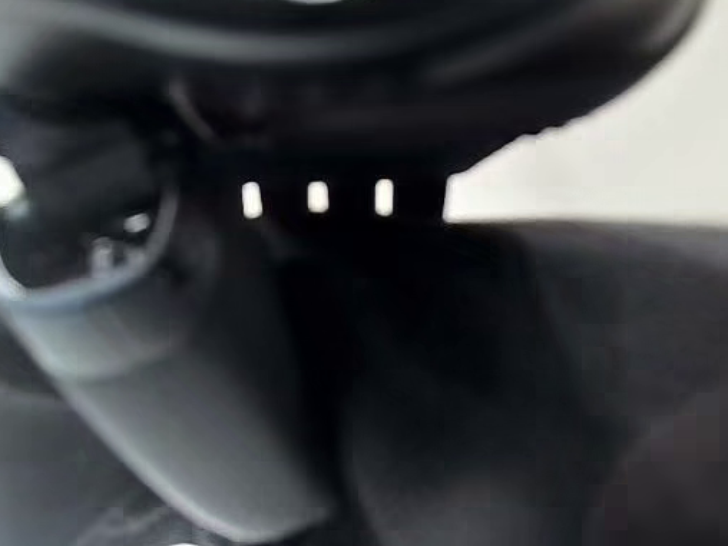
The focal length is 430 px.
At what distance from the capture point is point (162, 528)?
0.08 meters

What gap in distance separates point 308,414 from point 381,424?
12 mm

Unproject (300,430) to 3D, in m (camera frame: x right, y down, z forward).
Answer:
(-0.011, 0.026, 0.072)

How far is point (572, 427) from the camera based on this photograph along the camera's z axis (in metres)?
0.06

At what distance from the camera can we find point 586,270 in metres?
0.06

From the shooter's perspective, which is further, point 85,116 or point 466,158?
point 466,158

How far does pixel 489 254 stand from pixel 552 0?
0.03 m

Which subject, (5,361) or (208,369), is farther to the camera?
(5,361)

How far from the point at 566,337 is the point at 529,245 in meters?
0.01

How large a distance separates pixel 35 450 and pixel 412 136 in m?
0.09

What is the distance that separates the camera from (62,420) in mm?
78

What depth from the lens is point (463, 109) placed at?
0.194 feet

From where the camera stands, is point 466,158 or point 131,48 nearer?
point 131,48

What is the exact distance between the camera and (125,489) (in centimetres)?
7.8

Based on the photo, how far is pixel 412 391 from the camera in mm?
68

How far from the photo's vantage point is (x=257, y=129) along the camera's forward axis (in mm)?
52

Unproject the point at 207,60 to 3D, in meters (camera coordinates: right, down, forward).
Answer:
(-0.017, -0.022, 0.045)

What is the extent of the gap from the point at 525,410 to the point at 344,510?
40 millimetres

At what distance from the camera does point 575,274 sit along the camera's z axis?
64mm

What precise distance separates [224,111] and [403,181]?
43mm

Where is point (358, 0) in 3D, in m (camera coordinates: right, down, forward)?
(-0.001, -0.029, 0.047)
